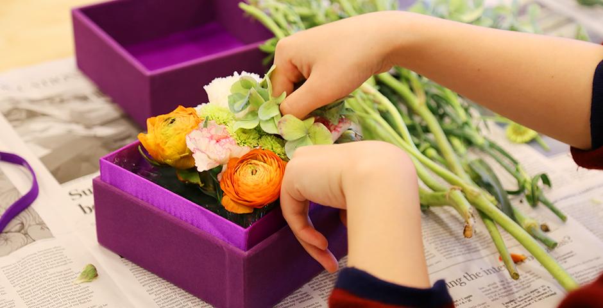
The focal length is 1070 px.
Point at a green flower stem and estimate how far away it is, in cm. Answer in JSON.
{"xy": [480, 203], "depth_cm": 97.4}
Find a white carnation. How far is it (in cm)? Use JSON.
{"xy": [224, 88], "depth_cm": 89.7}
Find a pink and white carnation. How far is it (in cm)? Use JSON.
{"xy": [213, 146], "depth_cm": 85.4}
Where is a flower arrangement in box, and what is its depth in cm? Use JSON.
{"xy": [234, 146], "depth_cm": 86.3}
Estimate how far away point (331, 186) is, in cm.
78.9
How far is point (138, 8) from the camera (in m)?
1.26
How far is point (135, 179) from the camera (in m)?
0.87
